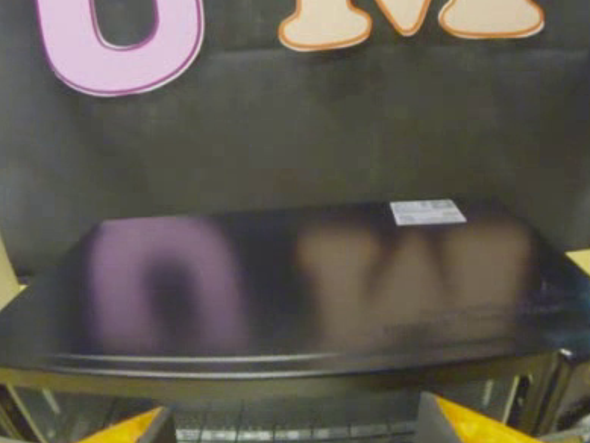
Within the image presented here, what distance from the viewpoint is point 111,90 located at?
0.638 m

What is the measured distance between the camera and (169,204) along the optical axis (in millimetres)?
700

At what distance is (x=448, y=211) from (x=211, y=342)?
22.9 centimetres

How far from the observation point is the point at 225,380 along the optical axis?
0.187 meters

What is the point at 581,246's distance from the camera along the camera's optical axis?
702 millimetres

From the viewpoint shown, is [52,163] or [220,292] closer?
[220,292]

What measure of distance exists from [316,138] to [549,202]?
0.365m

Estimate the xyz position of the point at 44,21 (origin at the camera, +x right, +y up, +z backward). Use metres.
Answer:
(-0.363, 0.330, -0.600)

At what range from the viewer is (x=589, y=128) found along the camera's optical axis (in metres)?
0.623

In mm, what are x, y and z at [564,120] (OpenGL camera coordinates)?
(384, 166, -622)

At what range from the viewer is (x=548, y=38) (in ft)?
1.887

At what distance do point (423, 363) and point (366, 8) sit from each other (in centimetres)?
54.2

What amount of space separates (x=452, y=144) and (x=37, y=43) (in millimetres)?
618

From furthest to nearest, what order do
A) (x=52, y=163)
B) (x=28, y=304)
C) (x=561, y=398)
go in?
(x=52, y=163) > (x=28, y=304) > (x=561, y=398)

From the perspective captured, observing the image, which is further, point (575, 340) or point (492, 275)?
point (492, 275)

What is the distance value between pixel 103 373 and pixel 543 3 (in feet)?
2.273

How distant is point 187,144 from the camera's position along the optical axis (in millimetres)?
663

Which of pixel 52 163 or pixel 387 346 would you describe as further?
pixel 52 163

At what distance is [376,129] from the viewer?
0.643 m

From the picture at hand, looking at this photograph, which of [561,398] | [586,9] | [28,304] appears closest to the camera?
[561,398]

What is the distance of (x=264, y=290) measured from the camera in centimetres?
25.9

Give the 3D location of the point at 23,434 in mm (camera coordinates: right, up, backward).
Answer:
(-140, -125, -205)

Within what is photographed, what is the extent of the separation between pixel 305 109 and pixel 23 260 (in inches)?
21.51
